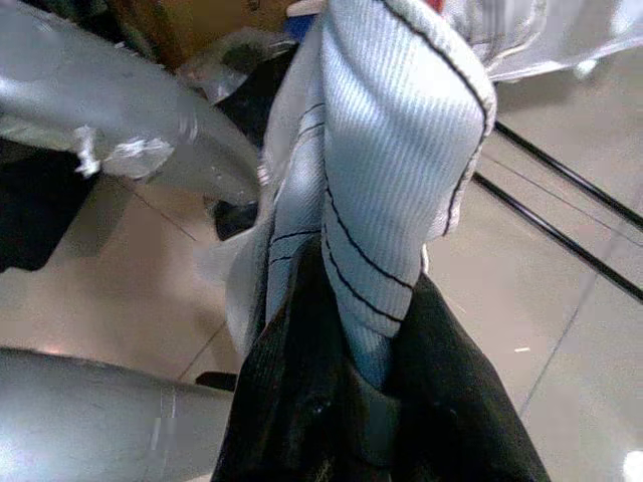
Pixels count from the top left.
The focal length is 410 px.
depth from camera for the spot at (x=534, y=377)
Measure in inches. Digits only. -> 30
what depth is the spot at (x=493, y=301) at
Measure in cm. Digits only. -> 81
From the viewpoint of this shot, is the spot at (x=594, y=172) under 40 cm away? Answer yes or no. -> no
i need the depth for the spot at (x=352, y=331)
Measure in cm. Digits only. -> 6
